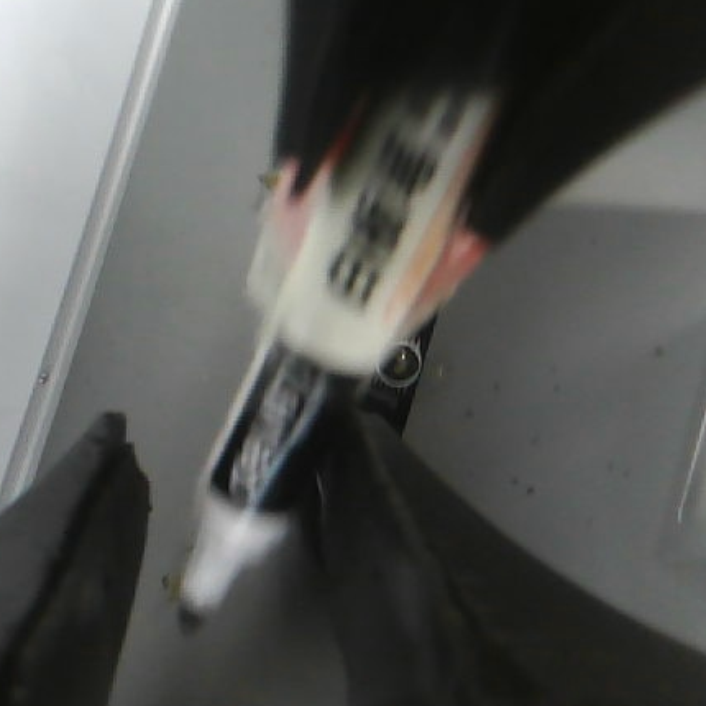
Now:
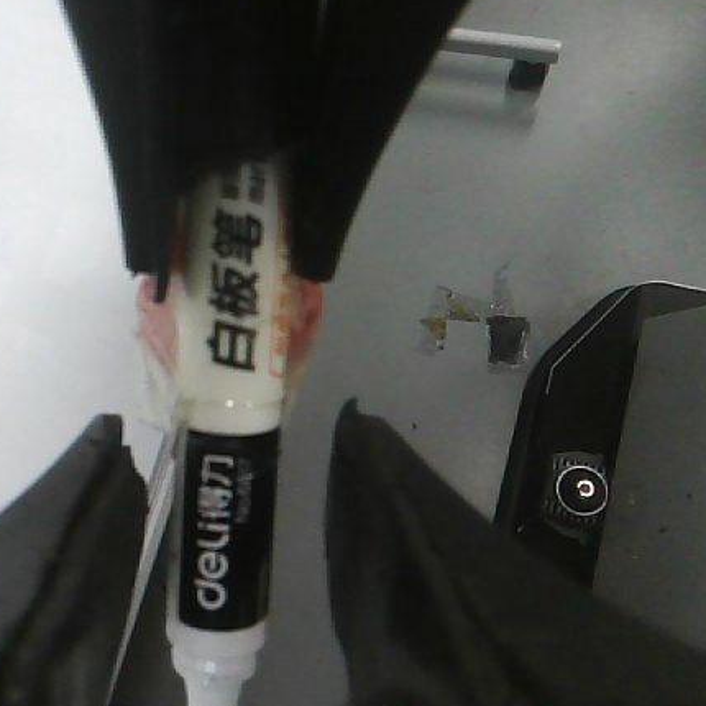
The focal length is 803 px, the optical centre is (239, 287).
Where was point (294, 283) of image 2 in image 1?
moved
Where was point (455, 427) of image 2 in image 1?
hidden
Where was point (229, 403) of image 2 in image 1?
moved
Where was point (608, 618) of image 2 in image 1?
on the gripper
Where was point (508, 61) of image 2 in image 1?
out of view
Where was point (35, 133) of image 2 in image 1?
out of view
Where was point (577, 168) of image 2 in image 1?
hidden
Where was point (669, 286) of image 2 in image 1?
hidden
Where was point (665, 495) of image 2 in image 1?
[474, 380]
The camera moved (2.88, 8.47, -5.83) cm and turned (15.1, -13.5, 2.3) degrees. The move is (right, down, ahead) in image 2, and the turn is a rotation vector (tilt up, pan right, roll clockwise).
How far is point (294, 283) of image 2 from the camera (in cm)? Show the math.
Same point in image 1: it moved, so can't triangulate
Depth ~ 10.9 cm
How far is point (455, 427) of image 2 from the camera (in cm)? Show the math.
Same point in image 1: hidden, so can't triangulate
Depth ~ 105.8 cm
